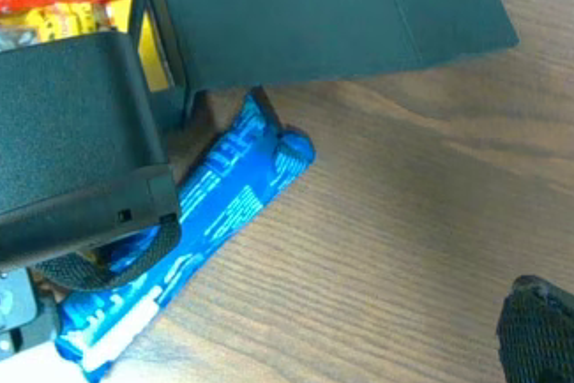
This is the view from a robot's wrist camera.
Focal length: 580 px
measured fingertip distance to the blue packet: 229 mm
